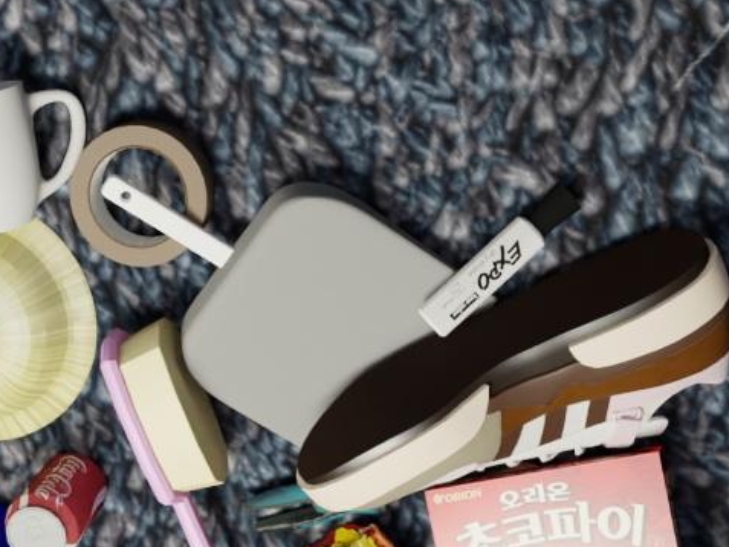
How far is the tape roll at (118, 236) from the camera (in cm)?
94.1
